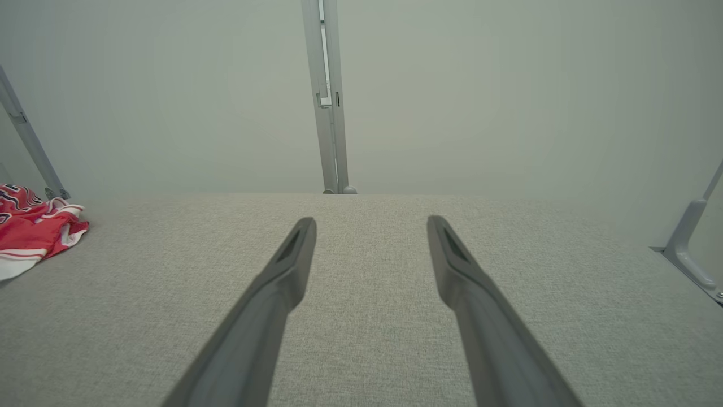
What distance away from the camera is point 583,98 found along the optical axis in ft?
2.06

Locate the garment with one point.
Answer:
(31, 232)

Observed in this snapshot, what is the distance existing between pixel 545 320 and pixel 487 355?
234 millimetres

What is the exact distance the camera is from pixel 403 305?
0.26 meters

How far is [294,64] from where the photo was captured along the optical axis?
2.217 feet

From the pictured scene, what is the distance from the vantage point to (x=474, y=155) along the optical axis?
0.73m

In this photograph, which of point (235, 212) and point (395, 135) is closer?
point (235, 212)

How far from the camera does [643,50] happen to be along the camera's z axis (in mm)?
566

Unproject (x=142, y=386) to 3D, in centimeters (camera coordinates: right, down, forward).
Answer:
(-16.7, 14.0, 20.3)

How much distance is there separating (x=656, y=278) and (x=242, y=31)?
0.86 m

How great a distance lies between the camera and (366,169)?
79.1 centimetres

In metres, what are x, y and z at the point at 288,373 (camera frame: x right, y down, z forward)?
(-0.055, 0.130, 0.207)

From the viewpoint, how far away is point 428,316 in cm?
24.8

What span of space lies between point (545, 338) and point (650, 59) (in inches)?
28.48

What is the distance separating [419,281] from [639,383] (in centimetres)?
17.9

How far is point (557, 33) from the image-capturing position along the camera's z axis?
0.58 m

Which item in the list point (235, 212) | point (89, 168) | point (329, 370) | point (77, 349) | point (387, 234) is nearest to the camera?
point (329, 370)

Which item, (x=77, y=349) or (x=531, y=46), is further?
(x=531, y=46)
